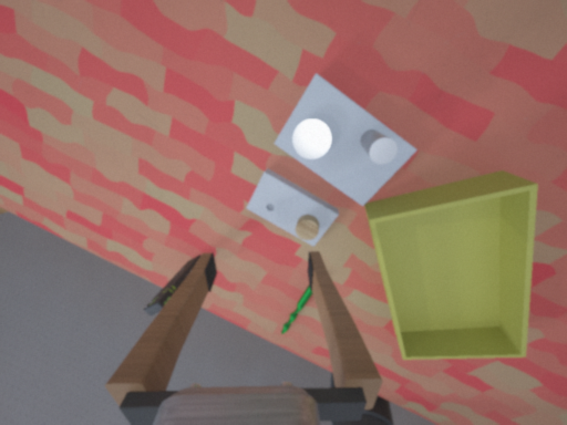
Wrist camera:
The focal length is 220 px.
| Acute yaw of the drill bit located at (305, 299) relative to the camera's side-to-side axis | 68 degrees |
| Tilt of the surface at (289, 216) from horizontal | 0 degrees |
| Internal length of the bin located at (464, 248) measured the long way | 0.160 m |
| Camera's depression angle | 62 degrees |
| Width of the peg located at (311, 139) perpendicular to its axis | 0.028 m |
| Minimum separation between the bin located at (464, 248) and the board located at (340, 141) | 0.005 m |
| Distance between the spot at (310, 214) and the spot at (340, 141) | 0.067 m |
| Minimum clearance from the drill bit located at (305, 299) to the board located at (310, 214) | 0.043 m |
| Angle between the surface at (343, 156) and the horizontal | 0 degrees |
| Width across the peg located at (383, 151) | 0.014 m |
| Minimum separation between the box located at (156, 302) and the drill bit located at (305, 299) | 0.120 m |
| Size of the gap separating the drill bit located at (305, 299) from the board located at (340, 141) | 0.096 m |
